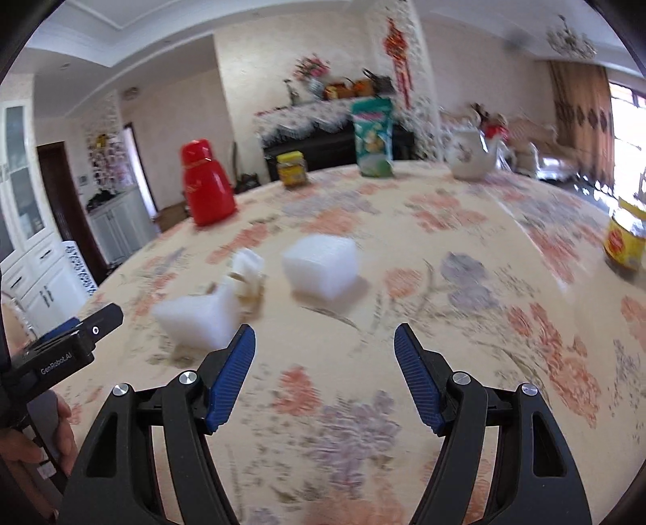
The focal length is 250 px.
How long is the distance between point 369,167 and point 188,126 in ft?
12.582

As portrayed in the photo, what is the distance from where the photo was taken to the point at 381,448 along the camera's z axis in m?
0.128

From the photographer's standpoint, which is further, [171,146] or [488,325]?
[171,146]

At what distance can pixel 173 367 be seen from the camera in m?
0.214

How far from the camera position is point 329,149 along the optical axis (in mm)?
2187

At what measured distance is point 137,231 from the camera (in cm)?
248.9

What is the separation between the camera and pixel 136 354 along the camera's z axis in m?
0.235

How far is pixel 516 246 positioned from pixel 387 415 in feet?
0.977

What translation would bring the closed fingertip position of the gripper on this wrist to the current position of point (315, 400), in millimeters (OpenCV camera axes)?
(-9, 65, 42)

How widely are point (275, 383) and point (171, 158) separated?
4351 millimetres

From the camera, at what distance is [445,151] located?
2.041 metres

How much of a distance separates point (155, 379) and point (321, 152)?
7.643 ft

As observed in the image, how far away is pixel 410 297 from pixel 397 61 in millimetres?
2768

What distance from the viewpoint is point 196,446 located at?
0.147 ft

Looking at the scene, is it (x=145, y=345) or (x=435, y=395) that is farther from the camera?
(x=145, y=345)

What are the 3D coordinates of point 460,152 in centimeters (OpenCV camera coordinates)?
(35.0, -29.8, 52.6)

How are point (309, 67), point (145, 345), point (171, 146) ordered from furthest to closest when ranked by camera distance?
point (171, 146) > point (309, 67) > point (145, 345)

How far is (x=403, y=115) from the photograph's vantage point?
223.5 cm

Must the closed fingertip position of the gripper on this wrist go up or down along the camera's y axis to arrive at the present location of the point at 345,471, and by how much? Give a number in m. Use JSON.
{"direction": "down", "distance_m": 0.093}

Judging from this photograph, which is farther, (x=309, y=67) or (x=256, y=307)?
(x=309, y=67)

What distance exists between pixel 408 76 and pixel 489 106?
1.946 m

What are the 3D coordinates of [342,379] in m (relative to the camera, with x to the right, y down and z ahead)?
(0.014, 0.089, 0.183)

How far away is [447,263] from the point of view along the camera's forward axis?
0.939 ft

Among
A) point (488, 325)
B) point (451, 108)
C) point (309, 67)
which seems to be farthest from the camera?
point (451, 108)

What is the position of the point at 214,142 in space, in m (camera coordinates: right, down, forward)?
(-1.744, -1.963, 3.301)

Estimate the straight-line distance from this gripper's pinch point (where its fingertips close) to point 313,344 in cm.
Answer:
9.9

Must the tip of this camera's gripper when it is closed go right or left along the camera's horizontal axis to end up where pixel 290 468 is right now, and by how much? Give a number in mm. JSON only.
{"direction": "left", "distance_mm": 24}
